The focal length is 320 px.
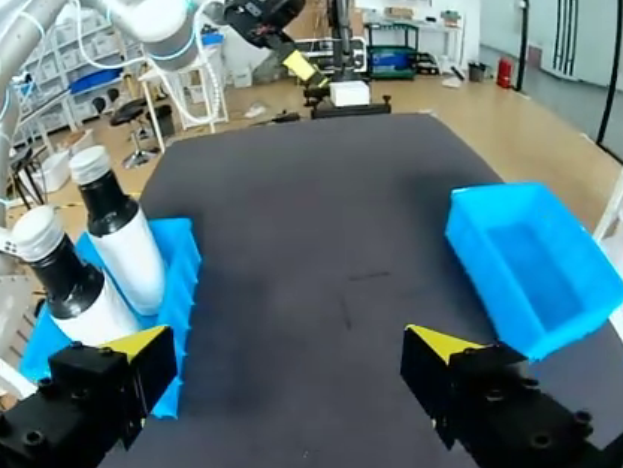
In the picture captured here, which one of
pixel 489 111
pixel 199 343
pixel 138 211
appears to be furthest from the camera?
pixel 489 111

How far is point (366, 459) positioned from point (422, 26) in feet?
15.630

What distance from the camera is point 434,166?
55.3cm

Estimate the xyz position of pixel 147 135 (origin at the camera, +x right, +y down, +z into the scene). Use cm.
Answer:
(-160.5, -95.6, 268.9)

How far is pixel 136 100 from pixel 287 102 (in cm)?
156.4

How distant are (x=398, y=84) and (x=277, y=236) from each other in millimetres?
3691

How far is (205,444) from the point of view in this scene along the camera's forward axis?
0.753 ft

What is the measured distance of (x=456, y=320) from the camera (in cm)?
31.4

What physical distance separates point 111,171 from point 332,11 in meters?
2.577

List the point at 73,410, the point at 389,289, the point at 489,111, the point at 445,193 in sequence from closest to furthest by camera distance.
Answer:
1. the point at 73,410
2. the point at 389,289
3. the point at 445,193
4. the point at 489,111

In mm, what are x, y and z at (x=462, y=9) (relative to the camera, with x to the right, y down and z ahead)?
(2390, -3448, 3578)

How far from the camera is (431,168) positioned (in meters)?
0.551

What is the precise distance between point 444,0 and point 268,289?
5.177m

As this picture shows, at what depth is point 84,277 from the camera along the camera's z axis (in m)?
0.194

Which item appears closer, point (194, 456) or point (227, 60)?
point (194, 456)

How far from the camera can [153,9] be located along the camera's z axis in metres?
0.382

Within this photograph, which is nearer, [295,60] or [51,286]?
[51,286]

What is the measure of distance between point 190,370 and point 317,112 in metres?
2.448

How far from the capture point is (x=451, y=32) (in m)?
3.742

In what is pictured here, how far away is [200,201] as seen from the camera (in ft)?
1.690

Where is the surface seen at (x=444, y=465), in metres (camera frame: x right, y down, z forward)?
(0.116, 0.201, 0.201)

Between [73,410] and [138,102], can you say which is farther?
[138,102]

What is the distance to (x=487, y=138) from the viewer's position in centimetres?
232.9
